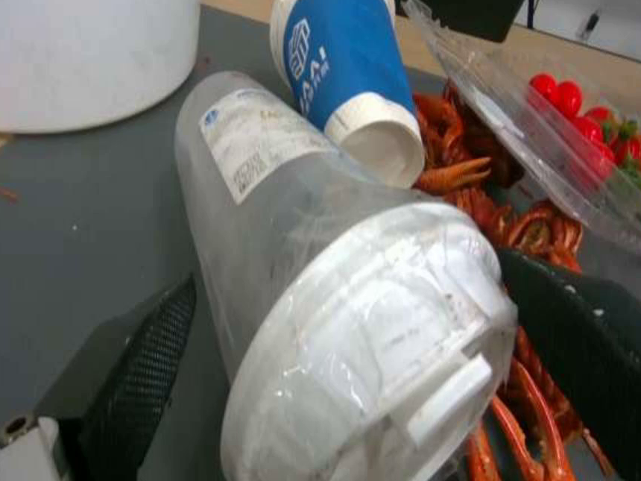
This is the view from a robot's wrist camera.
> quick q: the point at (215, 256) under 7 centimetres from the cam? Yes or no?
no
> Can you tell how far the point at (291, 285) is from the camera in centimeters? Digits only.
7.8
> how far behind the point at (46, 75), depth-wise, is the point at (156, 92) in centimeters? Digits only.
5.2
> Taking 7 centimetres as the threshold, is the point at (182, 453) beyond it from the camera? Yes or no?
yes
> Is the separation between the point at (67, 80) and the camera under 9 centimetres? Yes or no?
no
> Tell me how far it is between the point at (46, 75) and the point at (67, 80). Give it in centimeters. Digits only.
1.0
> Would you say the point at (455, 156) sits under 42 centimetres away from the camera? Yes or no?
yes
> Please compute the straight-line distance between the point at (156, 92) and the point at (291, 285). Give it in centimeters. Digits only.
21.8
